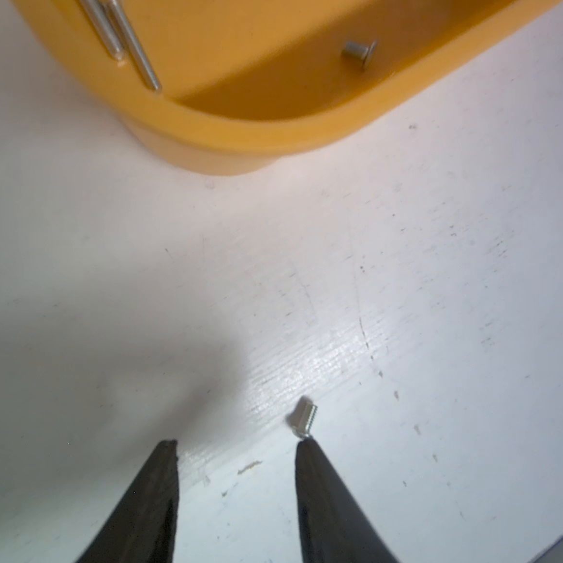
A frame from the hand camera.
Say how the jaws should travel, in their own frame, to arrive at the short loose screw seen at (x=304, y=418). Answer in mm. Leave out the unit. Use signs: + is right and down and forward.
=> 26, 25, 33
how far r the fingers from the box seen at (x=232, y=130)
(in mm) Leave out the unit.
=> 82
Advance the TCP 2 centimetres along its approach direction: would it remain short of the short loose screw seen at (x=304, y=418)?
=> yes
